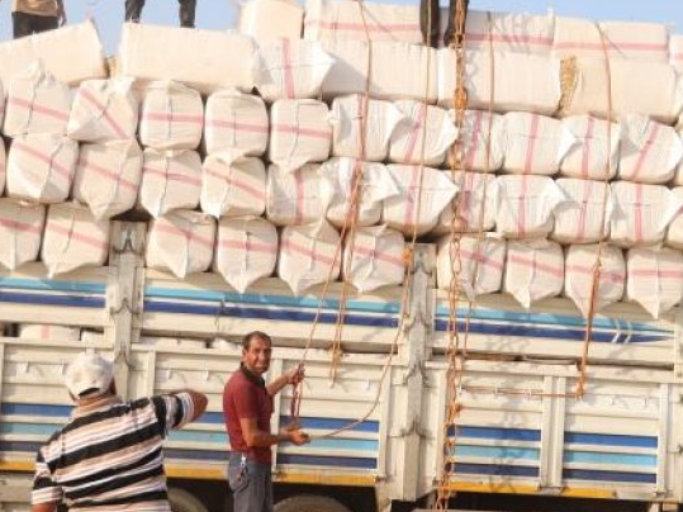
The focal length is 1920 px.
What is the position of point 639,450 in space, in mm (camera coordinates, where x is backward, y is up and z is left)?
(-13292, -1346, -2062)

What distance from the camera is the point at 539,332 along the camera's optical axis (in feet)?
43.2

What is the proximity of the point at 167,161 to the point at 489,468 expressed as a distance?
301 centimetres

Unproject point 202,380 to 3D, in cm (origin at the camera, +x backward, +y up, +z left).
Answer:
(-1264, -82, 91)

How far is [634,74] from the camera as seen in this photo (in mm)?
13416

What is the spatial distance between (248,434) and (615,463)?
284cm

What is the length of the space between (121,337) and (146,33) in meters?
2.01

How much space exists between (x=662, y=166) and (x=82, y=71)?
4.00 m

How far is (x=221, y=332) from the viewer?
12.7m

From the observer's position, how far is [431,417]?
42.6ft

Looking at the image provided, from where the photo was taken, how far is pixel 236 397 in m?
12.0

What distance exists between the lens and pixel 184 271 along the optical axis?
12567 millimetres

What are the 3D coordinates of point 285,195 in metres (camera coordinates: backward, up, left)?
(-12.68, 0.40, 0.37)

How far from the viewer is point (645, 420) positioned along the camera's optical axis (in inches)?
523

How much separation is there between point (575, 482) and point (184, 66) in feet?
12.8

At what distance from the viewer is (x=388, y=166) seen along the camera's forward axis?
1294 centimetres

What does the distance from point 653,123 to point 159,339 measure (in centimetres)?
372

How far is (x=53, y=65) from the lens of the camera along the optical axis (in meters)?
12.8
